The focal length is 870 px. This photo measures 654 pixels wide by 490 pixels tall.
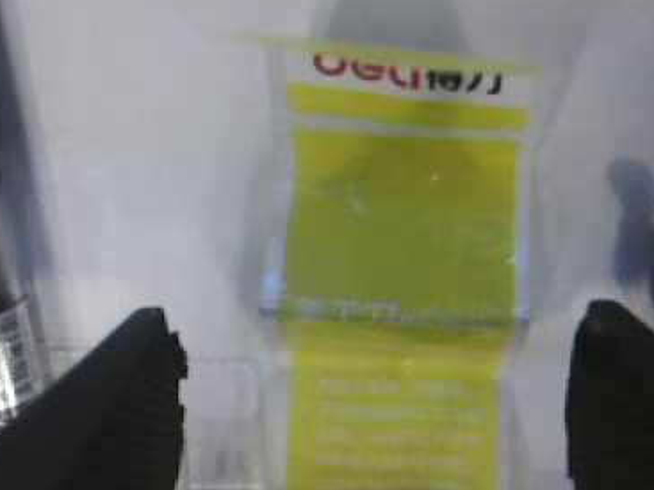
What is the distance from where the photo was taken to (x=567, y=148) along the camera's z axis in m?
0.128

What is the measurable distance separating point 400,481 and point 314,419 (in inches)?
0.66

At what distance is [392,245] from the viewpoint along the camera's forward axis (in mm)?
128

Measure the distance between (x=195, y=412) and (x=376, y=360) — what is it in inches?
1.28

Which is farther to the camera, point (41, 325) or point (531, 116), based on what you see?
point (41, 325)

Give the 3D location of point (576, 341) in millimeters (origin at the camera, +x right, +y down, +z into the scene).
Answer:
(32, 12, 114)

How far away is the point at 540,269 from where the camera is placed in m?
0.136

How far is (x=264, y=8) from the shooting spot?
124mm

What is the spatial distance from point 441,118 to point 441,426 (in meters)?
0.053

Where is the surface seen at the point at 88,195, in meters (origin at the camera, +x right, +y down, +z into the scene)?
(-0.037, -0.008, 0.138)

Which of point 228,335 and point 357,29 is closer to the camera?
point 357,29

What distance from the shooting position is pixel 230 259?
0.459ft

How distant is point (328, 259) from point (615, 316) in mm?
41

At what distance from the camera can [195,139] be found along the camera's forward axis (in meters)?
0.133

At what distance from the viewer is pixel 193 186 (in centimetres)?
13.6

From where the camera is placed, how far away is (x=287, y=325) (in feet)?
0.430

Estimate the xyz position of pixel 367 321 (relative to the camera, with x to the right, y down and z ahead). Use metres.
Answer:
(0.006, 0.011, 0.127)

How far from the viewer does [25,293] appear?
14.2 centimetres

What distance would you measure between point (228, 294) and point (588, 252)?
57 mm

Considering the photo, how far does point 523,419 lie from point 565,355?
0.044 feet

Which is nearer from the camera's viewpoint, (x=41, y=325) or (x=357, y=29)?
(x=357, y=29)
